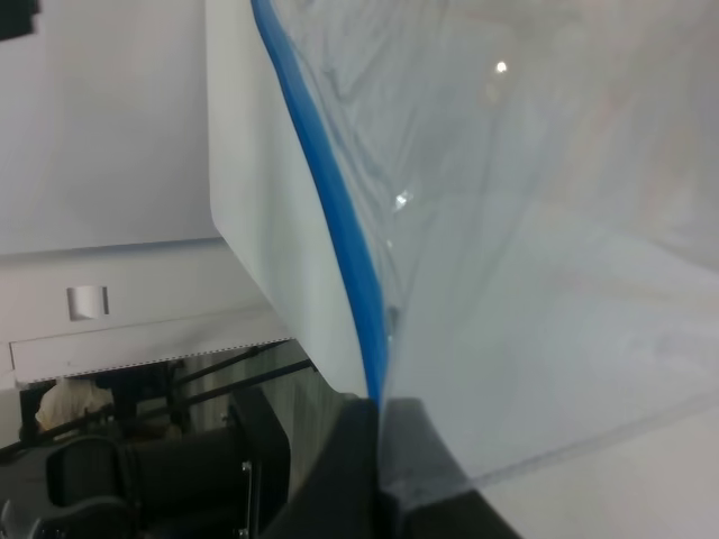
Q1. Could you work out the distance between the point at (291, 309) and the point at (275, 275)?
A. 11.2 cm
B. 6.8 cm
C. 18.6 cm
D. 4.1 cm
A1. D. 4.1 cm

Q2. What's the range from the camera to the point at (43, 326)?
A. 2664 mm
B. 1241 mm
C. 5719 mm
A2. B. 1241 mm

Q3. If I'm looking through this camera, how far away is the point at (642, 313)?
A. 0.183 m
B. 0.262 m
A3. B. 0.262 m

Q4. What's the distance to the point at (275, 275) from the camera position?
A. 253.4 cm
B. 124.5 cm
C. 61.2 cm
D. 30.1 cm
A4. C. 61.2 cm

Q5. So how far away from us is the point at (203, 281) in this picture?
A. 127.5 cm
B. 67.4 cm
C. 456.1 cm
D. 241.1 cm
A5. A. 127.5 cm

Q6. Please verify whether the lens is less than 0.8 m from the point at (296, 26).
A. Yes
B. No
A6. A. Yes

